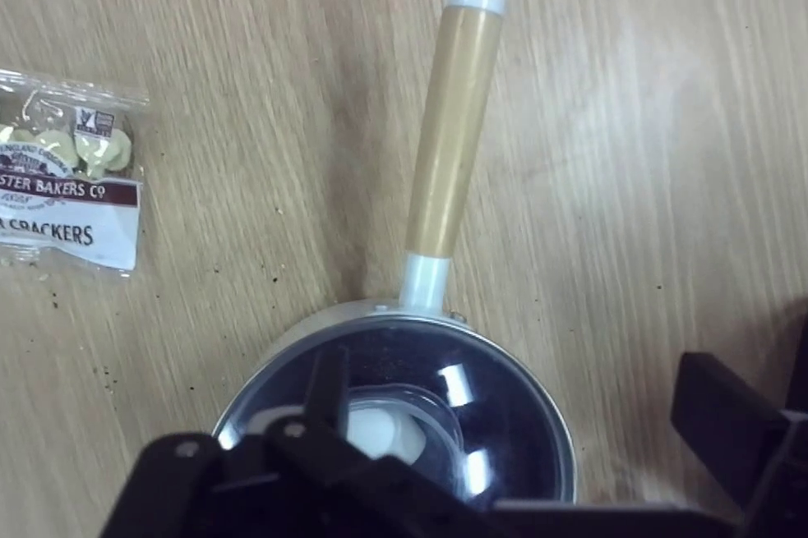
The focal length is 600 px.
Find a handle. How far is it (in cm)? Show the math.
Position in the image: (453, 135)
Opposite edges: (418, 147), (474, 157)
Apparent span = √((474 - 418)² + (157 - 147)²) = 57 px
Real span ≈ 2.4 cm
Depth = focal length × real span / apparent span = 600 × 2.4 / 57 = 25.3 cm
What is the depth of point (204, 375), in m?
0.34
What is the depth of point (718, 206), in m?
0.36
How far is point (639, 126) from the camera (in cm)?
34.4
